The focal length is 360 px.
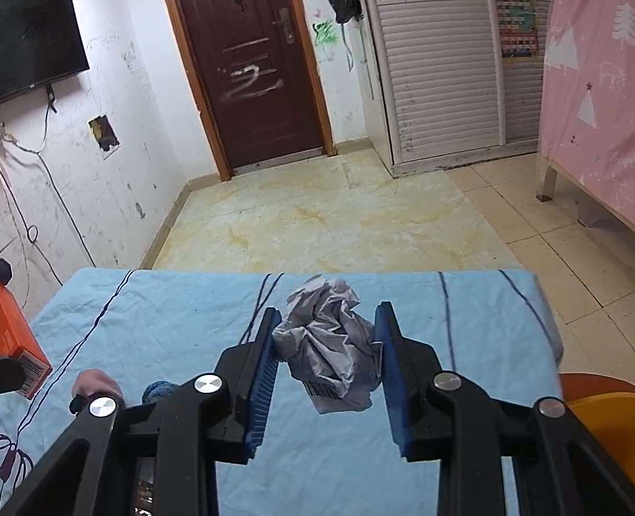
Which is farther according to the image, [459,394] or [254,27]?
[254,27]

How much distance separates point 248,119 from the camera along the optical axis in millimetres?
2400

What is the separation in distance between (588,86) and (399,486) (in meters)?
1.53

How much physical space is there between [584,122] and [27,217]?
7.187 feet

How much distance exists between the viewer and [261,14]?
195.4cm

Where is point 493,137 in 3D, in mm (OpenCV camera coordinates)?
(1109, -738, 1933)

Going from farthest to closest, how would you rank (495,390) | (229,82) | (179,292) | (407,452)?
(229,82), (179,292), (495,390), (407,452)

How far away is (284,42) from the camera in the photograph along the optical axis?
2.08 m

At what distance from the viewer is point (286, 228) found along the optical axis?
187.5cm

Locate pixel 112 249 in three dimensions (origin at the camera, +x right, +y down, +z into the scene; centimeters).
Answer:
(-99.4, -2.3, 151.2)

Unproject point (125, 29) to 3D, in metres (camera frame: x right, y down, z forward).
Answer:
(-1.292, -1.472, 1.713)

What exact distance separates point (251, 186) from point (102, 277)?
205.6 centimetres

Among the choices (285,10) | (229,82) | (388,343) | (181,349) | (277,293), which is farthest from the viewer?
(229,82)

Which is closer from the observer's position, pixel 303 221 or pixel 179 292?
pixel 179 292

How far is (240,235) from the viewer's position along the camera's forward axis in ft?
6.29

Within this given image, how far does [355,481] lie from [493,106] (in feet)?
7.18

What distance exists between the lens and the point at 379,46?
5.202 ft

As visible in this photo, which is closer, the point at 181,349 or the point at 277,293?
the point at 181,349

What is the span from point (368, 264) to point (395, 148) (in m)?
0.83

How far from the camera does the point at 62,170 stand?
3.896 feet

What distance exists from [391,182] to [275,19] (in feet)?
4.48

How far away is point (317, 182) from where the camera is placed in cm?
223.5

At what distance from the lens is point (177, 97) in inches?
86.78
